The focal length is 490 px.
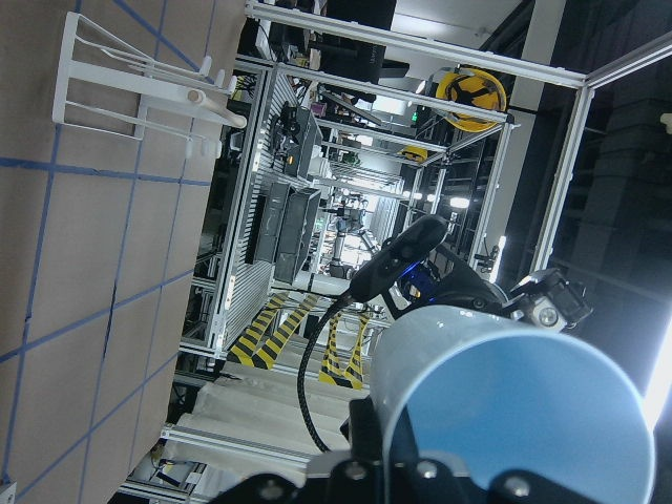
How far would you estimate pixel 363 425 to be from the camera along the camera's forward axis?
0.454 ft

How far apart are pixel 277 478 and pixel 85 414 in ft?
2.968

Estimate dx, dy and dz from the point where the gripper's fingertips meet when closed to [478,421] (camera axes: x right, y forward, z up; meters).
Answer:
(0.043, 0.032, -0.009)

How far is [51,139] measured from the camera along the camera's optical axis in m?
0.594

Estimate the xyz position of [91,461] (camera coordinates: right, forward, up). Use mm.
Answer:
(-477, 937, -401)

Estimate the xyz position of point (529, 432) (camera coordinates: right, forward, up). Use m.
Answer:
(0.070, 0.178, -0.065)

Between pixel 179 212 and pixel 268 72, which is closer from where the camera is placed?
pixel 179 212

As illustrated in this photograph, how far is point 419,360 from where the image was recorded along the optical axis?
0.140 metres

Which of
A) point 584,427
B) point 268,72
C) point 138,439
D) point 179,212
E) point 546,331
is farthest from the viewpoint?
point 268,72

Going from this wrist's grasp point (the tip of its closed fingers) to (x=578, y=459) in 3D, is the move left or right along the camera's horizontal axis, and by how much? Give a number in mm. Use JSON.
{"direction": "right", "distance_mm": 68}

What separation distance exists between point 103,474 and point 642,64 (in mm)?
1429

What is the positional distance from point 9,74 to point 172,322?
0.840 metres

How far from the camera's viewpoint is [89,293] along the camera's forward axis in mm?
782

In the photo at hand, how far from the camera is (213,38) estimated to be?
1.078 meters

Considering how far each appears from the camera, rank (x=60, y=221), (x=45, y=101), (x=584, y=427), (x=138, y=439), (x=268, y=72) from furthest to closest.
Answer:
(x=268, y=72)
(x=138, y=439)
(x=60, y=221)
(x=45, y=101)
(x=584, y=427)

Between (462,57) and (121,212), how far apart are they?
3.065 feet

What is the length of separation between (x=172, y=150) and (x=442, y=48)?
0.747 m

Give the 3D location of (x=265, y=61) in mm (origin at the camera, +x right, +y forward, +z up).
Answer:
(-277, 1831, 724)

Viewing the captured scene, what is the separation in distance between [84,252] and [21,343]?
16.3 centimetres

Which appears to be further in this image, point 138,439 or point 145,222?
point 138,439

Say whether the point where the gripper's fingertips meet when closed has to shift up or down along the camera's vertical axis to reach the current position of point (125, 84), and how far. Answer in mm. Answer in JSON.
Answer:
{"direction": "up", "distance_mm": 259}

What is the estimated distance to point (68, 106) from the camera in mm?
613

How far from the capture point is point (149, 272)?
101.8cm

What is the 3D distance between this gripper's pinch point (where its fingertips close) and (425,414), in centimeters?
4.5

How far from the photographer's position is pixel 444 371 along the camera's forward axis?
0.198 meters

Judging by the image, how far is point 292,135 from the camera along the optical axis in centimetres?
224.2

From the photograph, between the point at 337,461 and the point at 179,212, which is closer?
the point at 337,461
